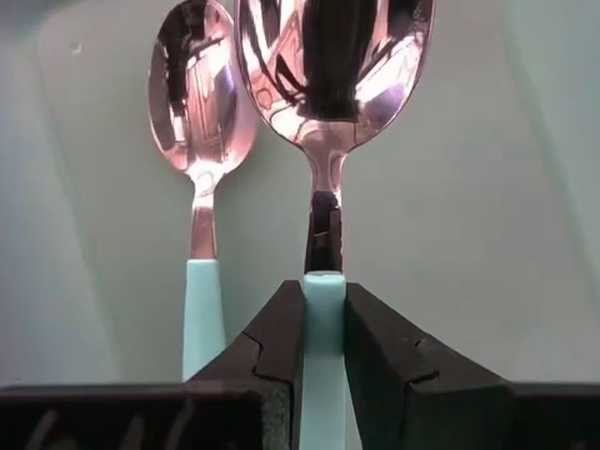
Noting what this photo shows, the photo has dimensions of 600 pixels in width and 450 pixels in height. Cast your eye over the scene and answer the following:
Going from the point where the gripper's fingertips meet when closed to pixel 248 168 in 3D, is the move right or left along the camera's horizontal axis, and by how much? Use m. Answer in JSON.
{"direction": "left", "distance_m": 0.024}

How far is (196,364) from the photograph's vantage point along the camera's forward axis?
0.13 m

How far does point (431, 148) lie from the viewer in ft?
0.47

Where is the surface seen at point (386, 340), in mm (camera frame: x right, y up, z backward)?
(15, -21, -72)

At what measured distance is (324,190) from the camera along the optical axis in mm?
97

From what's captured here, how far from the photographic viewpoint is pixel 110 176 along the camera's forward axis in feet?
0.47

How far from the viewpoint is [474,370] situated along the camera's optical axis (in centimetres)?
6.2

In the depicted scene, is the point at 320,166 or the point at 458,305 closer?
the point at 320,166

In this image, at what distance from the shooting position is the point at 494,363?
0.468ft

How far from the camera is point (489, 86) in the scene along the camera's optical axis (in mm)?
145

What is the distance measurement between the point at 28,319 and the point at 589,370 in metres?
0.20

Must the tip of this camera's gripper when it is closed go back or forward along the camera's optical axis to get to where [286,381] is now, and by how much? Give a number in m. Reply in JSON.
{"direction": "back", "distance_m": 0.051}

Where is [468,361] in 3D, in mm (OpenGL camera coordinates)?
(27, -22, -65)

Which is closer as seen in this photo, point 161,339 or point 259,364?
point 259,364

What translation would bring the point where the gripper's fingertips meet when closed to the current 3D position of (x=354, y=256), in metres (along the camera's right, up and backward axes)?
(0.013, 0.009, -0.034)

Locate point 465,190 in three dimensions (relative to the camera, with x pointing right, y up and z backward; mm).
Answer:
(58, 12, -144)

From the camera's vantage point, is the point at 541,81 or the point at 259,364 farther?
the point at 541,81

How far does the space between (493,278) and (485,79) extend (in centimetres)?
7.0

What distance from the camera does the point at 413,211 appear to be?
0.14 m

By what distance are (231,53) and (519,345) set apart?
0.452ft

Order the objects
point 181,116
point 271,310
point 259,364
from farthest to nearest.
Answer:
1. point 181,116
2. point 271,310
3. point 259,364

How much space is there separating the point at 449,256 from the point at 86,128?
139 millimetres

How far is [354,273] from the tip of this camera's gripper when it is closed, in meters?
0.04

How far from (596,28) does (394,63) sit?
0.10 meters

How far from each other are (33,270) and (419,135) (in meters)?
0.15

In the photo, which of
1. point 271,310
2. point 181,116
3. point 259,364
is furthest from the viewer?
point 181,116

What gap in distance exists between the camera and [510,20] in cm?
14.5
